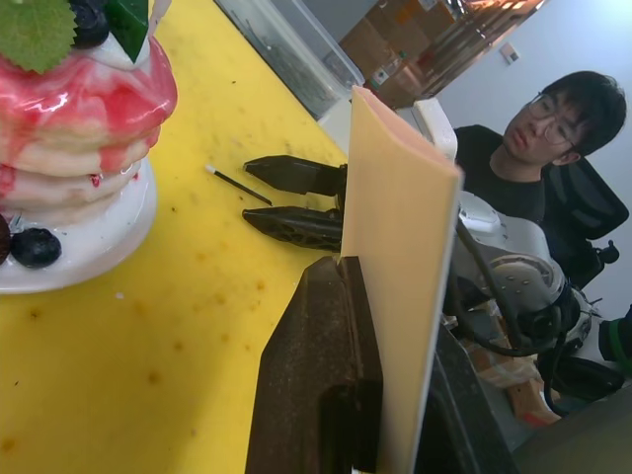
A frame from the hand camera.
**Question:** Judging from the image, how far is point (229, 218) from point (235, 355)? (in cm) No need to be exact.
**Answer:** Somewhere around 8 centimetres.

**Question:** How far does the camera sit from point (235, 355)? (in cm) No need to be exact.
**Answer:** 16 centimetres.

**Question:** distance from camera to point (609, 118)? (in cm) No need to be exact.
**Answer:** 86 centimetres from the camera.

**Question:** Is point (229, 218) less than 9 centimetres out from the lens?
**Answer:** no

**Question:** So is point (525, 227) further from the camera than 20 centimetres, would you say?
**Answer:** yes

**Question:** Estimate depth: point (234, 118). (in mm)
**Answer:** 281 millimetres, roughly.

